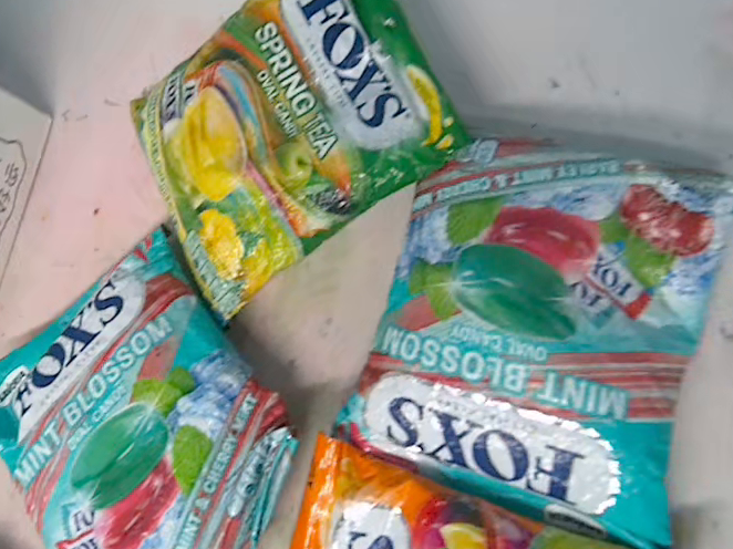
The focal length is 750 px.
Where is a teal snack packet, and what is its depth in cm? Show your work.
Location: (559, 260)
Edge pixels: (389, 299), (688, 363)
Apparent size = √((688 - 389)² + (363 - 299)²) = 306 px
Actual size ≈ 11.7 cm
Distance = focal length × actual size / apparent size = 750 × 11.7 / 306 = 28.7 cm
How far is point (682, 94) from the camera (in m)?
0.33
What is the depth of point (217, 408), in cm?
32.6
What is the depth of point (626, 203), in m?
0.29
